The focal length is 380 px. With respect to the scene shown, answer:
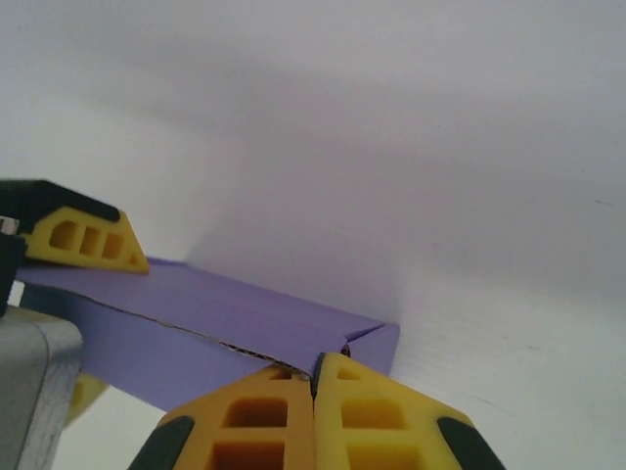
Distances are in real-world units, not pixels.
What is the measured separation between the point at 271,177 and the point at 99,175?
0.513 feet

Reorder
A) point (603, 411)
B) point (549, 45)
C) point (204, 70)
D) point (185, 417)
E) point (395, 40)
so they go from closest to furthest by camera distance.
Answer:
1. point (185, 417)
2. point (603, 411)
3. point (549, 45)
4. point (395, 40)
5. point (204, 70)

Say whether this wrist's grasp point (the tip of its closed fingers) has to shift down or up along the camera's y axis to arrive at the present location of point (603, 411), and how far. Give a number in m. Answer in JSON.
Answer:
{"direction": "down", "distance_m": 0.045}

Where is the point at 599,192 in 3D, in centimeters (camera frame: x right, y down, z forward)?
(14.1, -2.1, 18.8)

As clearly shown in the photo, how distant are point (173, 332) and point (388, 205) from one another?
0.15 meters

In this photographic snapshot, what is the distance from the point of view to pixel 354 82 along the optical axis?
24.3 centimetres

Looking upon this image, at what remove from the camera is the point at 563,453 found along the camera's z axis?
0.18 meters

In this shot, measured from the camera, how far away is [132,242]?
181 mm

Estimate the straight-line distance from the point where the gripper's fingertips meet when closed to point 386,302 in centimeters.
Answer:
12.7

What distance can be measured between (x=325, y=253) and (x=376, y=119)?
8.7cm

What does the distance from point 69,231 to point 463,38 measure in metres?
0.23

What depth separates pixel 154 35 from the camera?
313 millimetres

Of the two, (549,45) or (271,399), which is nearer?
(271,399)

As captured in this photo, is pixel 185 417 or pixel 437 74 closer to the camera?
pixel 185 417

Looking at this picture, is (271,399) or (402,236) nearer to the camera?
(271,399)

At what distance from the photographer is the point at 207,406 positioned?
68 mm

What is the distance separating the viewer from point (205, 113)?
0.28 meters

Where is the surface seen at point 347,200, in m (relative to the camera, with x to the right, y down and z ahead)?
(0.020, -0.021, 0.232)

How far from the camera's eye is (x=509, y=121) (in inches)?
8.17

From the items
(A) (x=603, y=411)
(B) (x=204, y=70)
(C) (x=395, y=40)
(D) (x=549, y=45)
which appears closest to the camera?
(A) (x=603, y=411)

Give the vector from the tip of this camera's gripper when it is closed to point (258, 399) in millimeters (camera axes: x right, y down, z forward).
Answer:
(-12, -5, -22)

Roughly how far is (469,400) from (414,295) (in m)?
0.06

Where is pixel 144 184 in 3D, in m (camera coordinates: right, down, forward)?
(-0.130, -0.038, 0.289)

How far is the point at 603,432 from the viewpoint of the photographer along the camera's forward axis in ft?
0.56

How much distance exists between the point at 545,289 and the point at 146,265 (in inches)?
7.82

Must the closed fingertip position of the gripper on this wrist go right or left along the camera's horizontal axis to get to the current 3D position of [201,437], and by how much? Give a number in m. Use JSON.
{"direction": "left", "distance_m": 0.019}

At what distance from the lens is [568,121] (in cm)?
19.8
